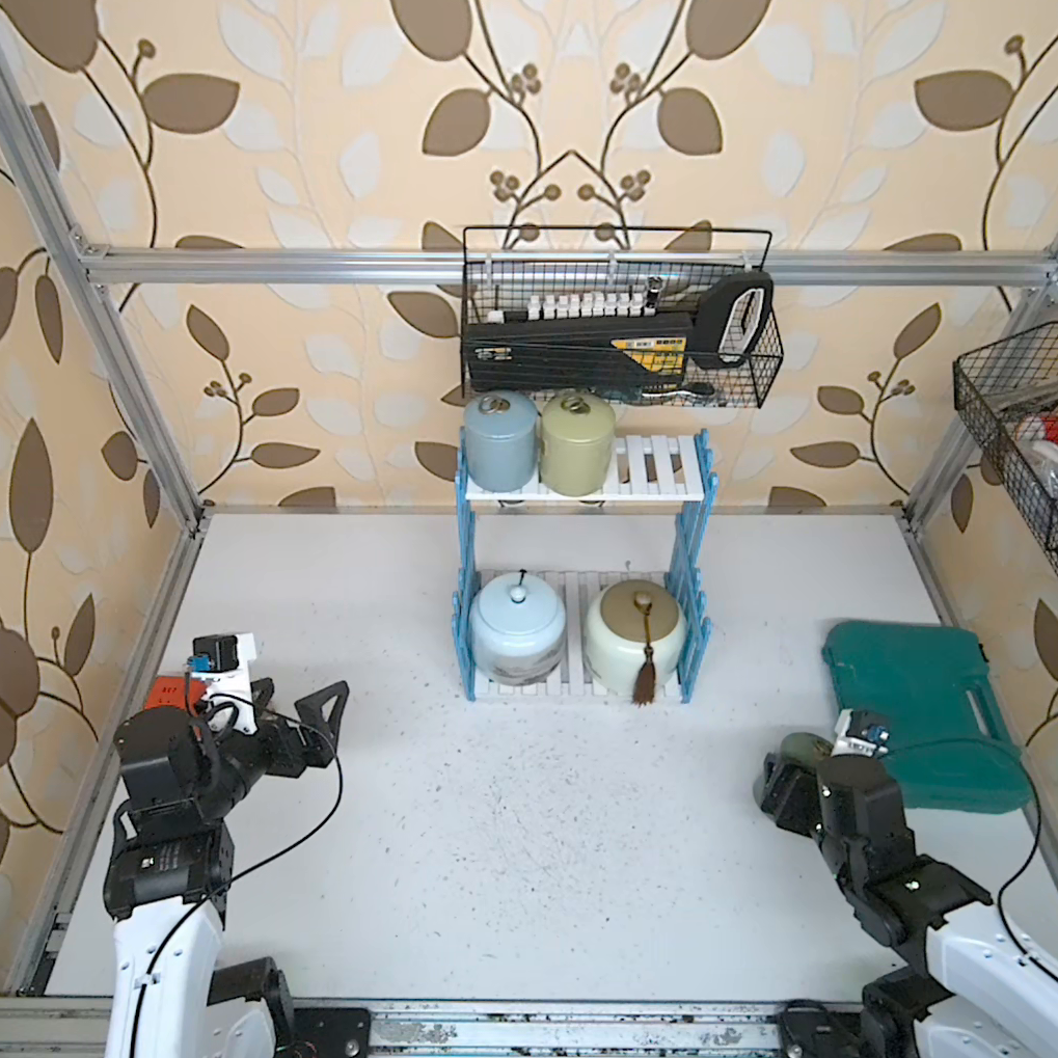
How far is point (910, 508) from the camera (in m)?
1.248
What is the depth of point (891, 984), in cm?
67.8
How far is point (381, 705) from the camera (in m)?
1.008
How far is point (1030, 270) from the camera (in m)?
0.933
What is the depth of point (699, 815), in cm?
91.5
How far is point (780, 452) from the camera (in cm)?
118.3
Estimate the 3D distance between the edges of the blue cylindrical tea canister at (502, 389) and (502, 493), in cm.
11.9
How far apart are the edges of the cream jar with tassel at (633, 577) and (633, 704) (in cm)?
16.1
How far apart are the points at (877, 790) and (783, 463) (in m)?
0.660
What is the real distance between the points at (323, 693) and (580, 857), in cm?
36.9
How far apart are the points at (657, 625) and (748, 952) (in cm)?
37.6
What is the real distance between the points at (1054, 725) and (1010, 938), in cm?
53.3
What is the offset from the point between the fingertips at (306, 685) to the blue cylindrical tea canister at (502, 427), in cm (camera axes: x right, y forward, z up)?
20.2, 2.1, 27.2
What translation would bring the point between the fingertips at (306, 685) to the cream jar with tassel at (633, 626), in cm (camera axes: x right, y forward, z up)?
36.3, 14.5, 5.4
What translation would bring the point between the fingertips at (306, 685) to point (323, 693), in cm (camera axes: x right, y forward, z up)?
3.3, -6.4, 0.1
